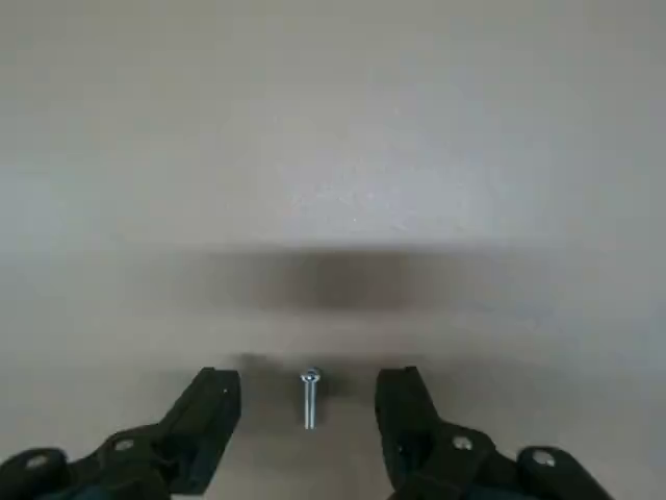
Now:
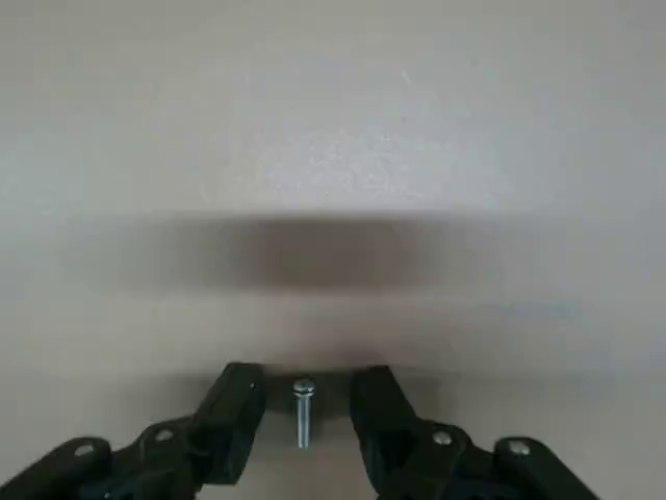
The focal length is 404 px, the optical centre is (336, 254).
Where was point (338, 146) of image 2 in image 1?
[346, 185]
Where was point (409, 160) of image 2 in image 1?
[405, 197]
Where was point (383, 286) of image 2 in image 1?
[383, 304]
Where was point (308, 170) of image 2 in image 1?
[320, 205]
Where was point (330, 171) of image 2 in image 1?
[338, 206]
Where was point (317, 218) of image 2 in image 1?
[328, 245]
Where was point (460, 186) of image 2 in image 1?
[449, 219]
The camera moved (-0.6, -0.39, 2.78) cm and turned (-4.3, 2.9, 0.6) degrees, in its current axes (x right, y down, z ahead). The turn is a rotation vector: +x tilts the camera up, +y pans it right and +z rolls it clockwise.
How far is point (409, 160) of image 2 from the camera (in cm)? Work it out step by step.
In image 1: (405, 197)
Lens distortion: small
Without the rotation = (405, 197) rotated by (4.3, -2.9, -0.6) degrees = (384, 166)
Shift in x = 384 - 409 = -25 px
Pixels from centre = 384 - 336 = 48 px
Depth = (focal length · move right - pixels from centre · move ahead) / shift = (404 · (-0.6) - 48 · 2.78) / (-25) = (-242.4 - 133.44) / (-25) = -375.84 / (-25) = 15.0 cm
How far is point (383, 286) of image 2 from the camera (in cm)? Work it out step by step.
In image 1: (383, 304)
Lens distortion: small
Without the rotation = (383, 304) rotated by (4.3, -2.9, -0.6) degrees = (362, 273)
Shift in x = 362 - 383 = -21 px
Pixels from centre = 362 - 336 = 26 px
Depth = (focal length · move right - pixels from centre · move ahead) / shift = (404 · (-0.6) - 26 · 2.78) / (-21) = (-242.4 - 72.28) / (-21) = -314.68 / (-21) = 15.0 cm
